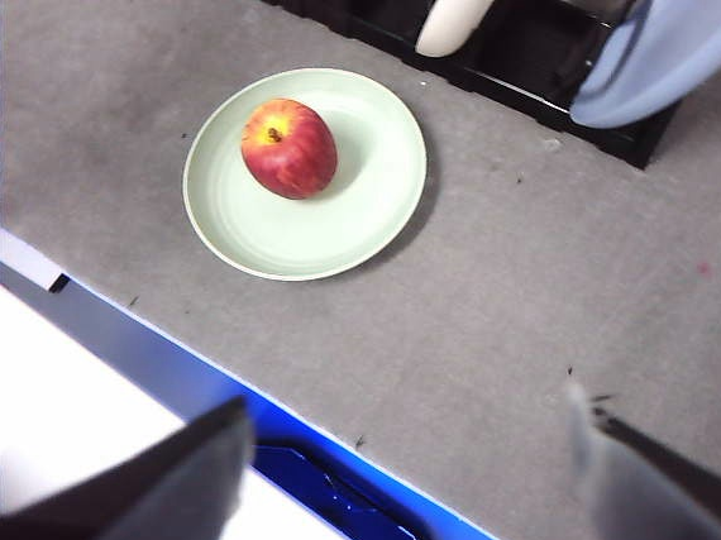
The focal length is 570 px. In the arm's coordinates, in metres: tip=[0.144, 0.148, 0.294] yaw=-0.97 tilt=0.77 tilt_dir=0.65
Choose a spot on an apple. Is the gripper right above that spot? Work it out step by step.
Apple: at (286, 142)
Where the gripper would land: (428, 498)
Offset right in the picture ≈ -0.104 m
Offset up in the picture ≈ 0.245 m
Picture right, in the arm's axes = (cos(yaw), sin(yaw)) = (cos(-0.97), sin(-0.97)) = (0.565, -0.825)
Picture up, in the arm's axes = (-sin(yaw), cos(yaw)) = (0.825, 0.565)
Move = offset right × picture right + offset up × picture up = -0.104 × (0.565, -0.825) + 0.245 × (0.825, 0.565) = (0.143, 0.224) m
New position = tip + move = (0.144, 0.148) + (0.143, 0.224) = (0.287, 0.372) m
Length of the move = √(0.143² + 0.224²) = 0.266 m
Lined up (within 0.02 m)? 0.266 ≥ 0.02, so no
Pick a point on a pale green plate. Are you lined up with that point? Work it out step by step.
Pale green plate: at (270, 234)
Where the gripper would land: (428, 498)
Offset right in the picture ≈ -0.131 m
Offset up in the picture ≈ 0.205 m
Picture right, in the arm's axes = (cos(yaw), sin(yaw)) = (cos(-0.97), sin(-0.97)) = (0.565, -0.825)
Picture up, in the arm's axes = (-sin(yaw), cos(yaw)) = (0.825, 0.565)
Move = offset right × picture right + offset up × picture up = -0.131 × (0.565, -0.825) + 0.205 × (0.825, 0.565) = (0.095, 0.224) m
New position = tip + move = (0.144, 0.148) + (0.095, 0.224) = (0.239, 0.372) m
Length of the move = √(0.095² + 0.224²) = 0.243 m
Lined up (within 0.02 m)? 0.243 ≥ 0.02, so no
